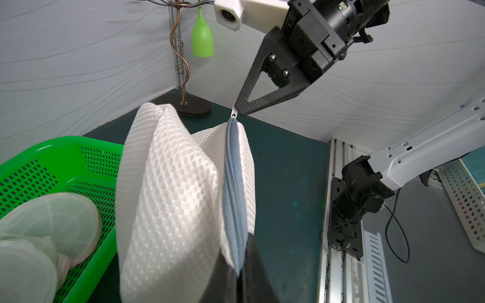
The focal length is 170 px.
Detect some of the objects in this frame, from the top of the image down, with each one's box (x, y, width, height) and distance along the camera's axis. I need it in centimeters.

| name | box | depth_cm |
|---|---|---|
| green lamp shade | [191, 7, 23, 50] | 60.0 |
| green plastic basket | [0, 136, 123, 167] | 40.2 |
| translucent plastic lid | [0, 193, 101, 75] | 32.1 |

